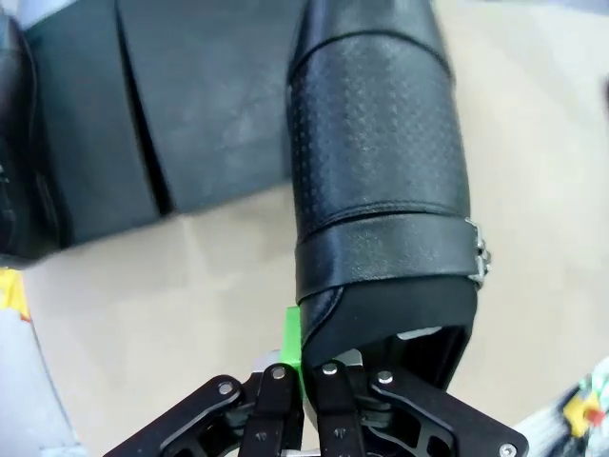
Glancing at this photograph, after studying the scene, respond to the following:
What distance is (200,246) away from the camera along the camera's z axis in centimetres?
36.0

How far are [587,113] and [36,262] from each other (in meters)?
0.758

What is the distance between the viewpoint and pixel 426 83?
11.6 centimetres

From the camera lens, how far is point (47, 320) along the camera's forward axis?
0.341 meters

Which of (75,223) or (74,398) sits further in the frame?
(74,398)

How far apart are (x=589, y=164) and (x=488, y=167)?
214 millimetres

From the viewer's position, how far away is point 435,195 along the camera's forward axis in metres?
0.108

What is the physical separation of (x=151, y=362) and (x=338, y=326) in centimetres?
33.1

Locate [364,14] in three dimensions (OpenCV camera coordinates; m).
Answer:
(0.023, -0.084, 0.113)

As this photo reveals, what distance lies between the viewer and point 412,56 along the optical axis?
0.115 metres

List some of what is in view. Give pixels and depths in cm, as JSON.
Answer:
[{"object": "black shoe", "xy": [381, 162], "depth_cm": 10.8}]

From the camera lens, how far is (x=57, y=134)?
0.871ft

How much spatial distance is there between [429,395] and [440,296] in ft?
0.102

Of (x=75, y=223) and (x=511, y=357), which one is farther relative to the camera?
(x=511, y=357)

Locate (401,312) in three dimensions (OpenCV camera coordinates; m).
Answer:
(0.029, 0.024, 0.101)

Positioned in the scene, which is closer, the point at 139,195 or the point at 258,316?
the point at 139,195

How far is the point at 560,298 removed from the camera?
1.270 feet

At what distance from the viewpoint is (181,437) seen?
8.4 cm
